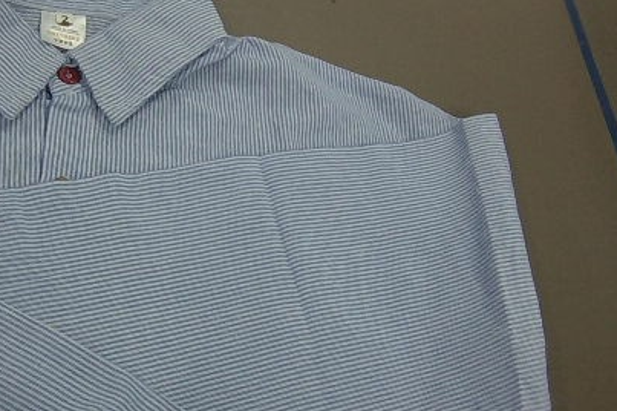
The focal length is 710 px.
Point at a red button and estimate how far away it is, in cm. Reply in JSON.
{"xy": [69, 74], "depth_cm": 40.2}
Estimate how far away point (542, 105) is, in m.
0.507
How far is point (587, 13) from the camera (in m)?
0.570
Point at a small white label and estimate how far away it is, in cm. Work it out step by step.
Pixel: (60, 25)
Edges: (40, 30), (86, 30)
Apparent size = 86 − 40 = 46 px
Actual size ≈ 2.7 cm
Distance from the camera = focal length × actual size ÷ apparent size = 710 × 2.7 ÷ 46 = 41.7 cm
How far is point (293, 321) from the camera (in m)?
0.372
